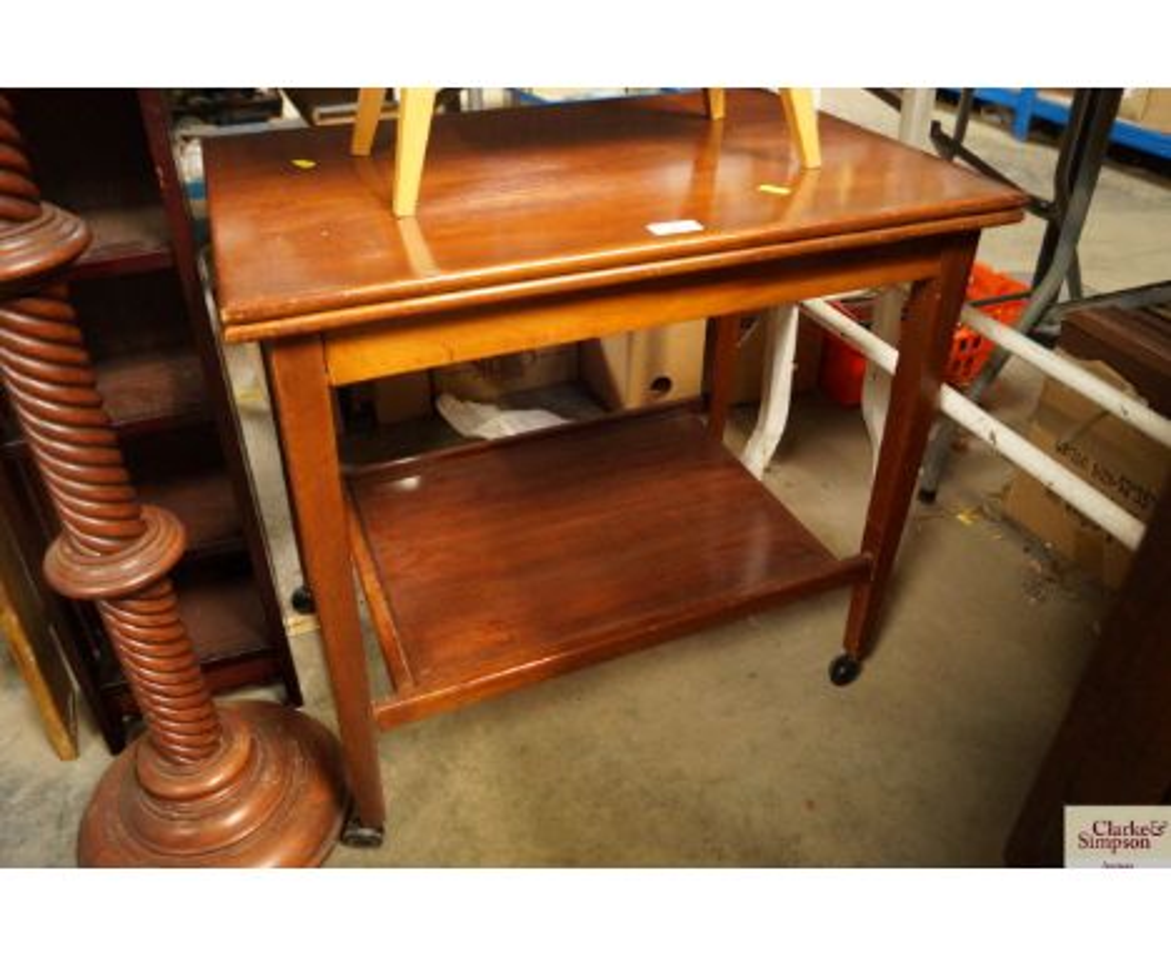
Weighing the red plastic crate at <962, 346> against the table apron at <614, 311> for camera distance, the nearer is the table apron.
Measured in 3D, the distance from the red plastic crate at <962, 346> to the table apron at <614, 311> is 99.8 centimetres.
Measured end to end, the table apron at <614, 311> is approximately 55.1 centimetres.
